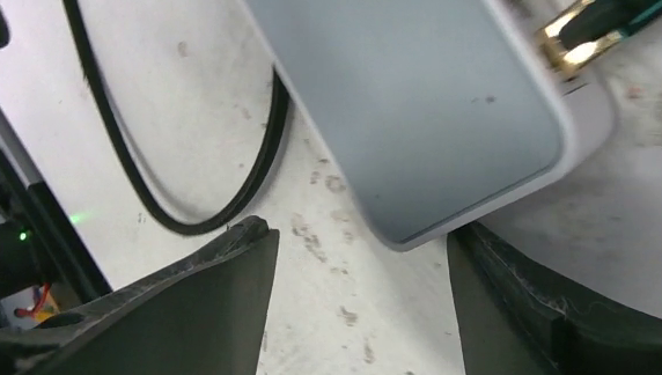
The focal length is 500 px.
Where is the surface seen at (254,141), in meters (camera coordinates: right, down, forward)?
(-0.031, -0.019, 0.209)

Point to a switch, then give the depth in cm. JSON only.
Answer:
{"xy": [404, 51], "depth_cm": 11.5}

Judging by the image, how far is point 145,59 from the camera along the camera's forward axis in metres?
0.252

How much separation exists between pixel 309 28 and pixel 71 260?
0.387m

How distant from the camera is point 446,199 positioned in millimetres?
121

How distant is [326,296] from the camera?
209 mm

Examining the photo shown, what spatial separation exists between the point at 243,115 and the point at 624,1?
15.4 centimetres

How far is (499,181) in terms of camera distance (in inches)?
4.27

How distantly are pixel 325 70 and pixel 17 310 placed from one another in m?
0.573

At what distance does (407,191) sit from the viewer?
0.129 meters

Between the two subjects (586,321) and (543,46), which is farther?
(543,46)

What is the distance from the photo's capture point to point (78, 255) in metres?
0.441

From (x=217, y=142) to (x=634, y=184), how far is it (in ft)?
0.561

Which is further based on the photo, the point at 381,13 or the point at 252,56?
the point at 252,56

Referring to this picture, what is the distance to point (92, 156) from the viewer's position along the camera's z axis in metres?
0.341

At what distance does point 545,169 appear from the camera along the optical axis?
9.9 centimetres

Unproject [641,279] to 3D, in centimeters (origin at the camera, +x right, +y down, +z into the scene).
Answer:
(7.5, 2.2, 11.7)

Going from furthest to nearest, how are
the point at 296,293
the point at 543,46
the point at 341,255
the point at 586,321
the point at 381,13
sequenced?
1. the point at 296,293
2. the point at 341,255
3. the point at 381,13
4. the point at 543,46
5. the point at 586,321
